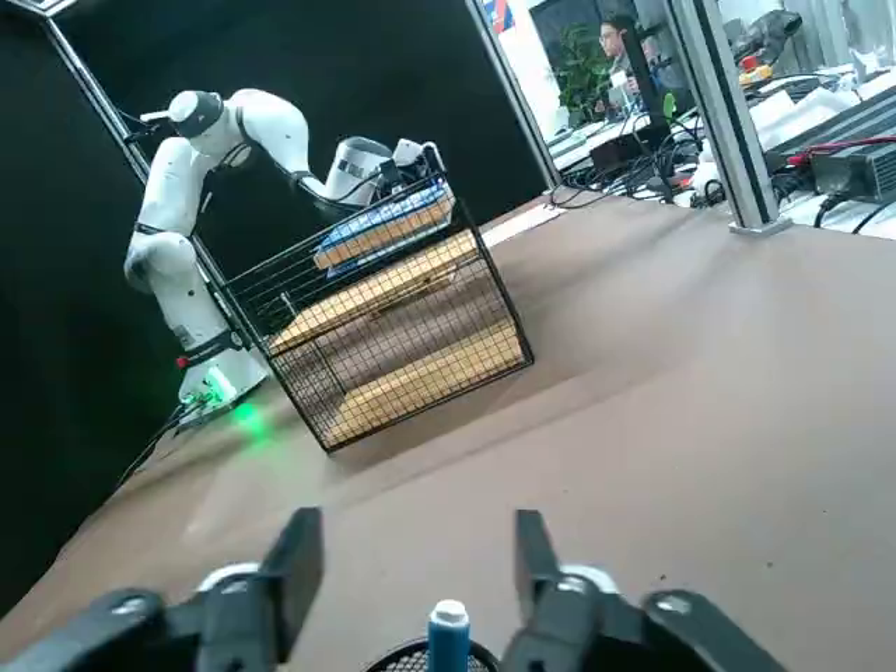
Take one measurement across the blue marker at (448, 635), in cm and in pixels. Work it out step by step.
True size ≈ 1.3 cm
Edges: (427, 635), (469, 635)
Apparent size = 469 - 427 = 42 px
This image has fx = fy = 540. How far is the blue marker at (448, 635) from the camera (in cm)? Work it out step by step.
Depth = focal length · true size / apparent size = 540 · 1.3 / 42 = 16.7 cm
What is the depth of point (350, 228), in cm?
60.5
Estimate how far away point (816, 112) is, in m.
0.819
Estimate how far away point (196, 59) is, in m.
1.608
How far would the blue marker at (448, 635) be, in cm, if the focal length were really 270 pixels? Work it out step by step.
Depth = focal length · true size / apparent size = 270 · 1.3 / 42 = 8.4 cm
